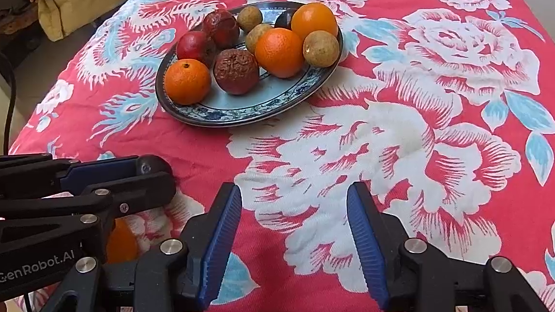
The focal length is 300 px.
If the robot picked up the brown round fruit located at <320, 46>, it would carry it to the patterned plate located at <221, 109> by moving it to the left in the frame.
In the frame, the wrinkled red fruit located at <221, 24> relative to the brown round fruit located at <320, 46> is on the left.
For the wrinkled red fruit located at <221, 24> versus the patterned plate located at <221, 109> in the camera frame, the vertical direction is up.
